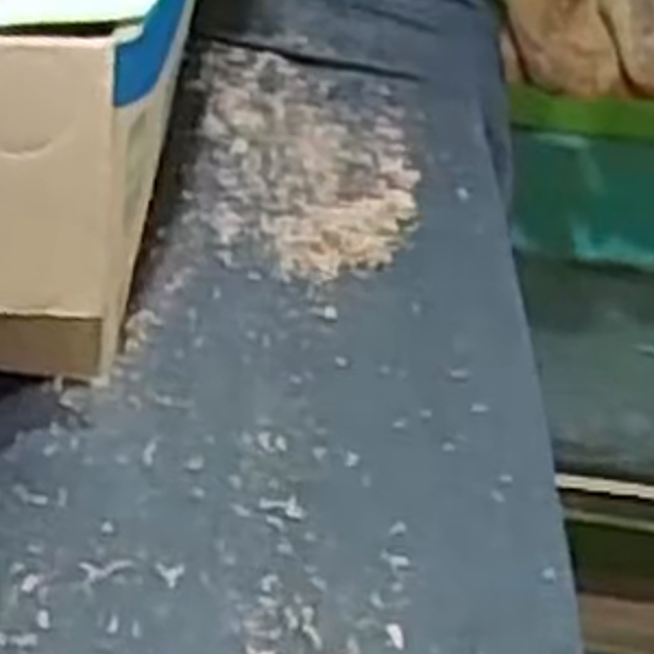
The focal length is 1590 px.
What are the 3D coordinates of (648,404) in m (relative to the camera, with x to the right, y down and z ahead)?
(0.233, 0.055, 1.191)

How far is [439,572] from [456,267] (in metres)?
0.203

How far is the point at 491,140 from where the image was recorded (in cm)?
95.3

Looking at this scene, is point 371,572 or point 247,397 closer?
point 371,572

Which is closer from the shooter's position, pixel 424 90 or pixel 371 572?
pixel 371 572

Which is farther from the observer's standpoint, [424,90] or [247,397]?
[424,90]

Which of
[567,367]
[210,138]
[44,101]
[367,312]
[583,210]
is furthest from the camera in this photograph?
[583,210]

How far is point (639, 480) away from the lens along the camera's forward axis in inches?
45.34

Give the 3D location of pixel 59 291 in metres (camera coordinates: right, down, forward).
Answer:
(-0.110, -0.015, 0.650)

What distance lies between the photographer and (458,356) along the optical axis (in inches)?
29.97

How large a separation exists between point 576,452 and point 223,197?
0.420 metres

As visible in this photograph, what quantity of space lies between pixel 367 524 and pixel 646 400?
0.562 meters

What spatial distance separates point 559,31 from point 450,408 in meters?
0.369

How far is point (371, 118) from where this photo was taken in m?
0.924

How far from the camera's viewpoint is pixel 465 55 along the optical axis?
3.310 ft

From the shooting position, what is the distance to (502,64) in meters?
1.032

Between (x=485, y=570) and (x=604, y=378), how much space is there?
56.6cm

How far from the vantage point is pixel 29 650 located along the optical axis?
0.598m

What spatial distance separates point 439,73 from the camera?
3.203 ft

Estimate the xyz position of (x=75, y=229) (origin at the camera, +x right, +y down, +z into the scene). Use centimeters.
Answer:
(-10.2, -3.9, 64.1)

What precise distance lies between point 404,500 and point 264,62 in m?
0.363

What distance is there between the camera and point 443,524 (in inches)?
26.83

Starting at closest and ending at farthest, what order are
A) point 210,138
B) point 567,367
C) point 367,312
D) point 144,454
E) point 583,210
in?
point 144,454 < point 367,312 < point 210,138 < point 567,367 < point 583,210
